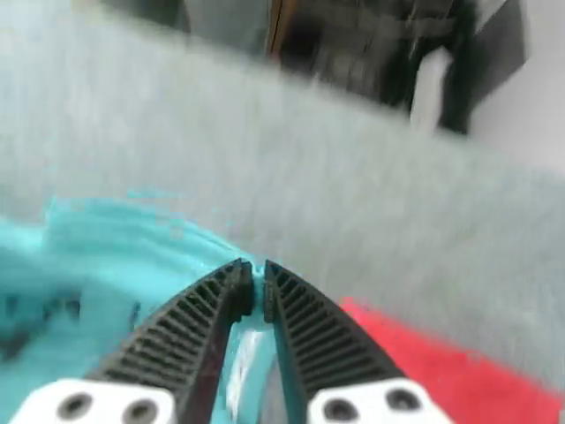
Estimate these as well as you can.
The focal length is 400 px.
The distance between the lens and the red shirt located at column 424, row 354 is 300 mm.
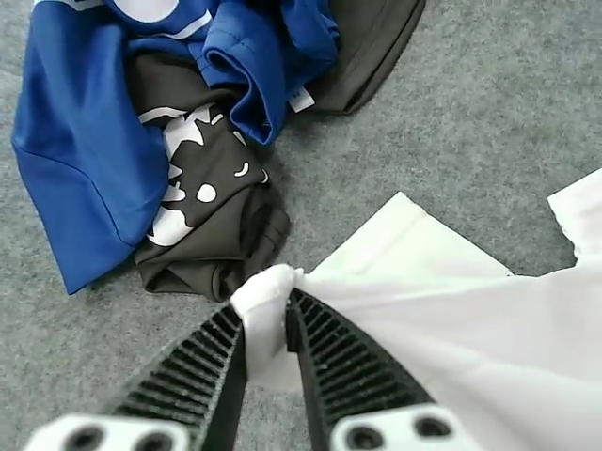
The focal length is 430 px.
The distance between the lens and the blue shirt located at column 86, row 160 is 246 mm.
